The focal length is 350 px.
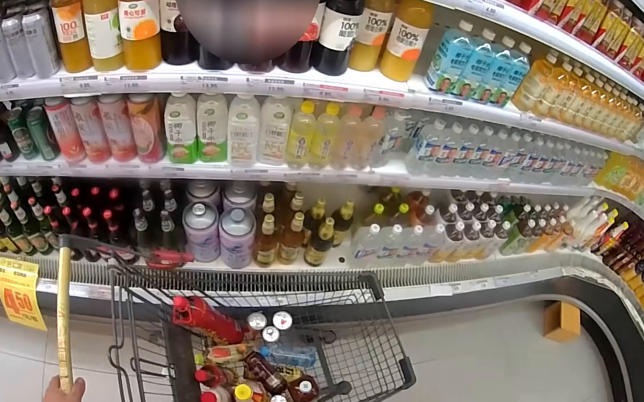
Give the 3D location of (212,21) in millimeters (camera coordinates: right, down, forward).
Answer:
(-209, -350, 589)

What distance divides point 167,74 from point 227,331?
697mm

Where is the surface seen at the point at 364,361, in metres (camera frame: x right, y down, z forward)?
(0.138, 0.506, 1.012)

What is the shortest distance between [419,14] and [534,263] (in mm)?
1294

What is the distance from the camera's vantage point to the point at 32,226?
2.701 ft

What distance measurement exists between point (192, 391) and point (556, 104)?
1254mm

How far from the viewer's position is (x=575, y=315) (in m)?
1.493

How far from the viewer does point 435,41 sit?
72.1 cm

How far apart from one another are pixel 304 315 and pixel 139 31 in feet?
3.068

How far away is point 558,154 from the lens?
3.375 ft

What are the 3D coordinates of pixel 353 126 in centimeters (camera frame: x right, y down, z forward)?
(8.0, -18.7, 85.9)

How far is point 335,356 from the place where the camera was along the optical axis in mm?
1041

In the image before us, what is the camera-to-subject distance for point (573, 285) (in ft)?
4.929

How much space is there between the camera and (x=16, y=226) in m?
0.793

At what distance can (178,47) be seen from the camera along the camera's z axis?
0.636 metres

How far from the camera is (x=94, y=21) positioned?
1.646ft

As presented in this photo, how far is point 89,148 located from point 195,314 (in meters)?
0.528

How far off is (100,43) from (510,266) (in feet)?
5.424
